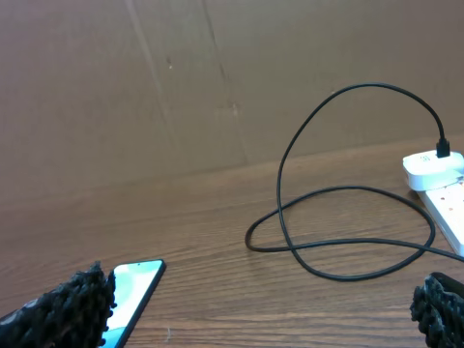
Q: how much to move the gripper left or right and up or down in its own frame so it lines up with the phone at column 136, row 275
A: The sideways and vertical offset from the gripper's axis to the phone at column 136, row 275 is 17.4 centimetres left and 21.3 centimetres down.
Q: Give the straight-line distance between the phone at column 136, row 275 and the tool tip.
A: The gap between the jaw tips and the phone at column 136, row 275 is about 36.0 centimetres.
